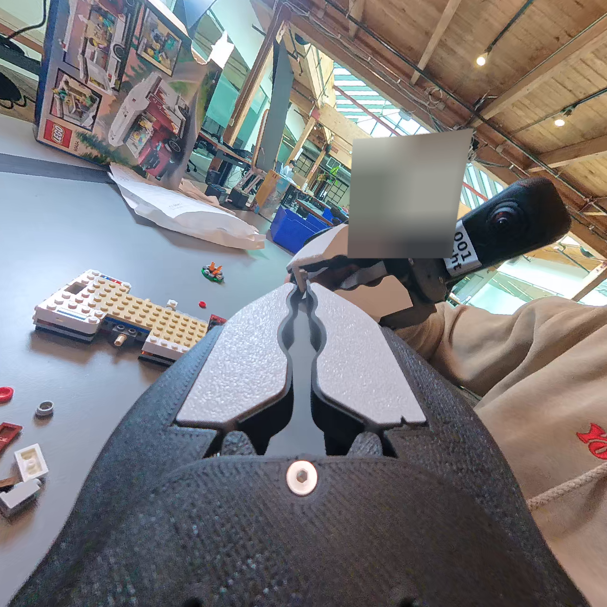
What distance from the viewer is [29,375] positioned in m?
0.151

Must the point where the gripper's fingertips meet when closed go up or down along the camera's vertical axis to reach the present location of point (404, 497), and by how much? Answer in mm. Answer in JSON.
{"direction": "down", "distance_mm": 45}

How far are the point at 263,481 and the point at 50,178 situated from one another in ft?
1.579

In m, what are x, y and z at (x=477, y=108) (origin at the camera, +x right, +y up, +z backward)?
(2.778, 3.111, -4.065)

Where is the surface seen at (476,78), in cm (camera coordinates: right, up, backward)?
(248.8, 322.9, -366.1)

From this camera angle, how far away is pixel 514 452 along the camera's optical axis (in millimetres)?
220

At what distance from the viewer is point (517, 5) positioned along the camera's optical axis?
2.550 metres

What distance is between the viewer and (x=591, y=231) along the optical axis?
4355 millimetres

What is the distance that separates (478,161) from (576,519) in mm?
5687

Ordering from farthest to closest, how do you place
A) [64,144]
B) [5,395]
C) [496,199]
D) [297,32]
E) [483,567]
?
[297,32] > [64,144] > [496,199] > [5,395] > [483,567]

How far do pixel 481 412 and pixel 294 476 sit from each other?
11.83 inches

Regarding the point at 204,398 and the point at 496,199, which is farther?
the point at 496,199

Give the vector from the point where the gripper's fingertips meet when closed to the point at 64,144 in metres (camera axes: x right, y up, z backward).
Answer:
(-0.396, 0.254, -0.278)

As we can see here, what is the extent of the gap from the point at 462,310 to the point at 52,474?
19.65 inches

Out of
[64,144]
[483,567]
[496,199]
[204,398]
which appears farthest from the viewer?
[64,144]

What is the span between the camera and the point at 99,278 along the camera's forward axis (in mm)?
214

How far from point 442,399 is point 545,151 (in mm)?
5944

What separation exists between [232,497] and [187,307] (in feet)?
0.872

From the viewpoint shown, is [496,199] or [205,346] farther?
[496,199]

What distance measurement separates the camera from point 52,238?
25.1cm

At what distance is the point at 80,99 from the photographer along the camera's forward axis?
1.319ft

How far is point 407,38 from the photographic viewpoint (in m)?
3.806

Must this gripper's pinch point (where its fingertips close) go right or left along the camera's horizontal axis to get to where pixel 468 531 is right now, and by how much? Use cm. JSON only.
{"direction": "right", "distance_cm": 2.8}

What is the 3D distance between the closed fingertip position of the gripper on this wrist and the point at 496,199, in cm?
14.7

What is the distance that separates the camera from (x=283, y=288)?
0.389 ft

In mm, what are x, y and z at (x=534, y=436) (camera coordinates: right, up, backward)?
(197, -113, -217)

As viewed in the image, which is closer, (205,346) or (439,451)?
(439,451)
